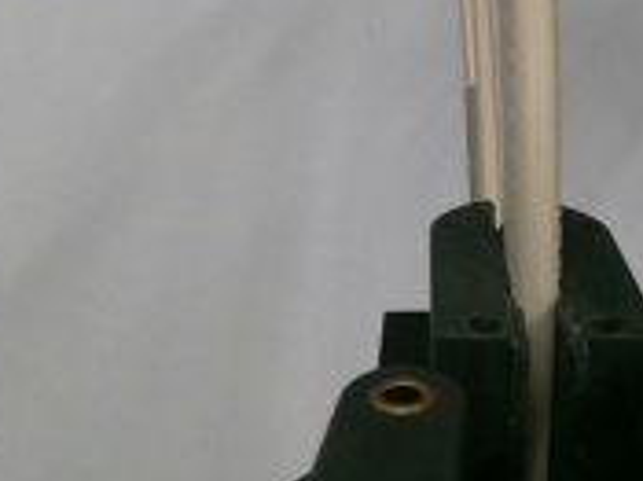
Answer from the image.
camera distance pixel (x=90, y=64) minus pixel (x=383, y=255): 67 mm
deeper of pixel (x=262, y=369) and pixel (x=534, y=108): pixel (x=262, y=369)
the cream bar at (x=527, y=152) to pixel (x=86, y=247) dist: 255 mm
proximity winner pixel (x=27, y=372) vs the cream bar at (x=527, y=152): the cream bar at (x=527, y=152)
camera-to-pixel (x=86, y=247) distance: 315 mm
